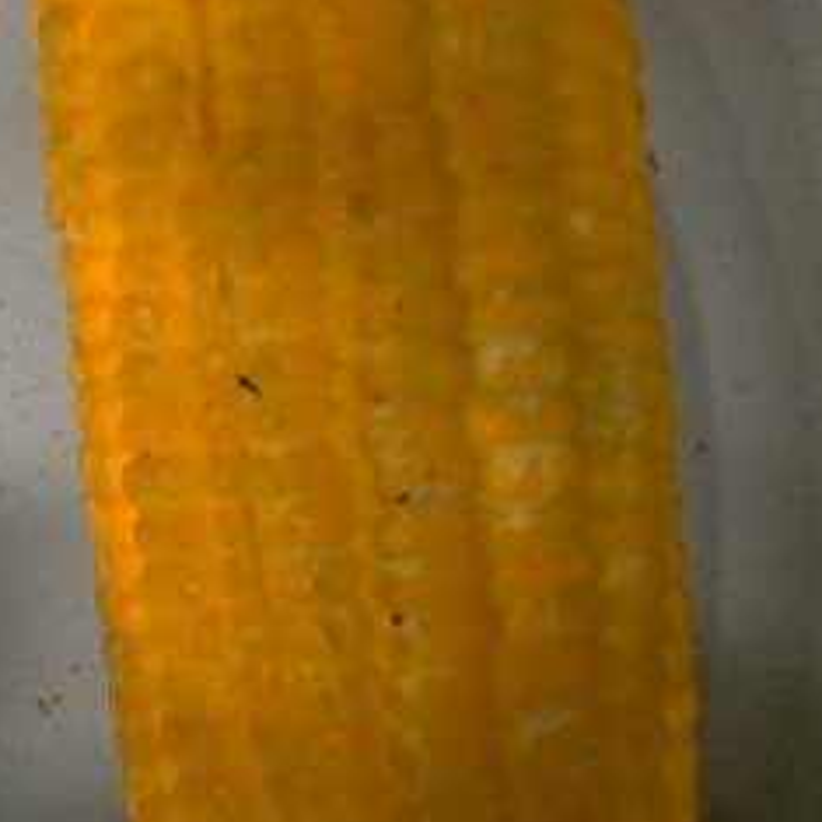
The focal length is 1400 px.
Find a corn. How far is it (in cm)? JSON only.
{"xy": [355, 194], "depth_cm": 9.0}
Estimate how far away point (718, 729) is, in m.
0.13
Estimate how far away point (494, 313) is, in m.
0.09
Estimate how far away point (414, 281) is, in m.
0.09
